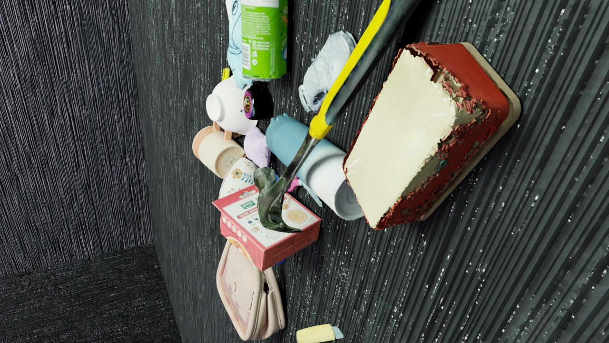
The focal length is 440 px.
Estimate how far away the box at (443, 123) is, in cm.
38.2
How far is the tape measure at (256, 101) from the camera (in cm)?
75.8
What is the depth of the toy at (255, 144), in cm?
79.3
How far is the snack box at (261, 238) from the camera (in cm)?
66.1
